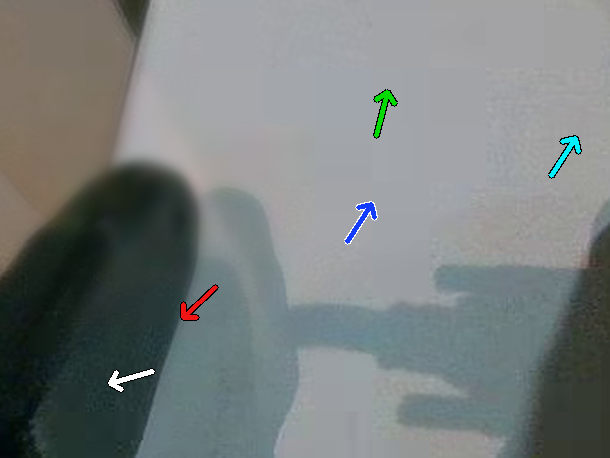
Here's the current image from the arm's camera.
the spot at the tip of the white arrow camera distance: 7.6 centimeters
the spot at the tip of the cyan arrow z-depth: 10.9 centimeters
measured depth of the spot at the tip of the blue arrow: 10.8 centimeters
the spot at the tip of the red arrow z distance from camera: 10.6 centimeters
